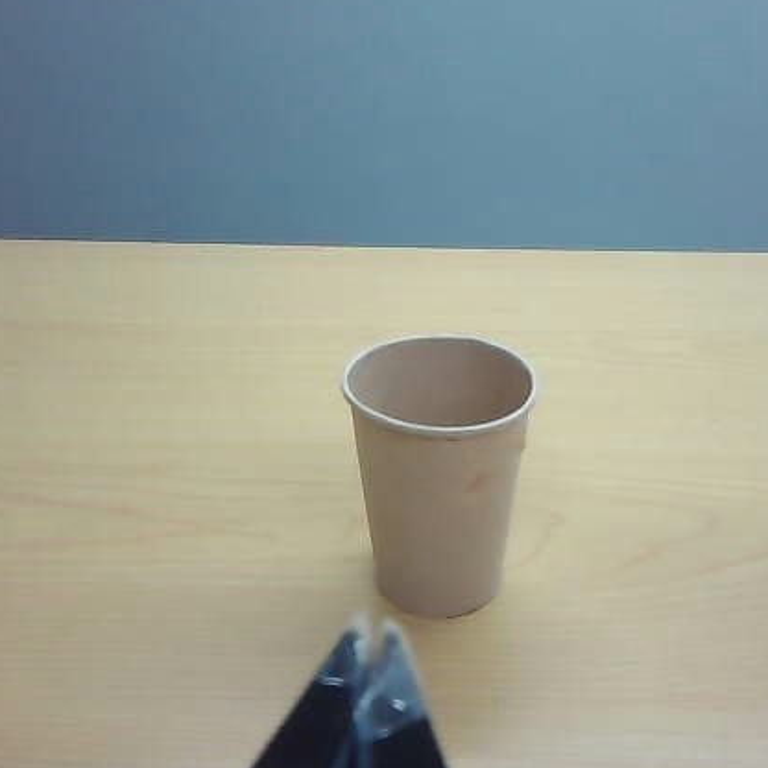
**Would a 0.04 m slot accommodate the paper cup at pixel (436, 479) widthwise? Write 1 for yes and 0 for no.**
0

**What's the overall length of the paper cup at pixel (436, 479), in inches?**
4.4

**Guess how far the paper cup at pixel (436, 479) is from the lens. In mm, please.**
289

